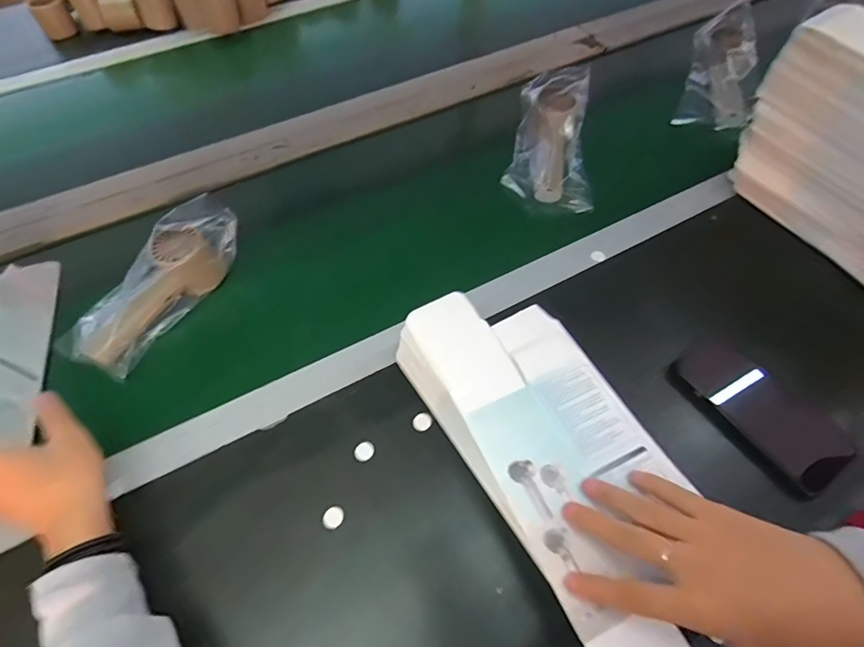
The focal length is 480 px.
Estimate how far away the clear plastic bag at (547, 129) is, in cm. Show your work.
Edges: (553, 70), (556, 212)
Actual size ≈ 18.2 cm
Size in pixels = √((556 − 553)² + (212 − 70)²) = 142 px
Depth = focal length × actual size / size in pixels = 480 × 18.2 / 142 = 61.5 cm
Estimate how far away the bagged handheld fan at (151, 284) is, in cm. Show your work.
Edges: (227, 207), (93, 366)
Actual size ≈ 21.4 cm
Size in pixels = √((227 − 93)² + (366 − 207)²) = 208 px
Depth = focal length × actual size / size in pixels = 480 × 21.4 / 208 = 49.4 cm
